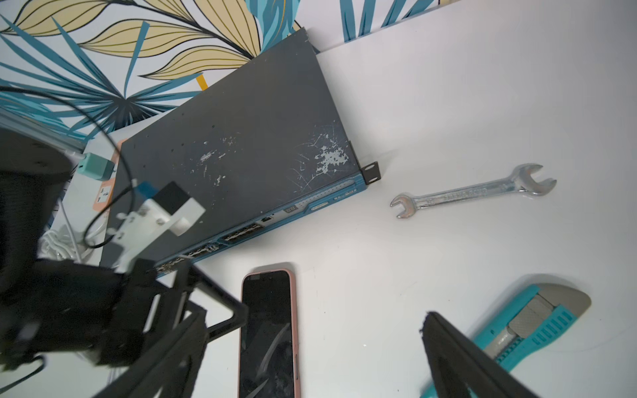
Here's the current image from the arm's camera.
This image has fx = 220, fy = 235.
Operator: To get my fingers lined up with the wrench at (472, 193), which way and how far do I move sideways? In centimeters, please. Return JSON. Use signs: + is right.
Robot: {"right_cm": 17.1}
Operator: Question for the scene: gripper goes 30 cm ahead in its facing direction — is the wrench at (472, 193) still beyond it? Return JSON.
Robot: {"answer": false}
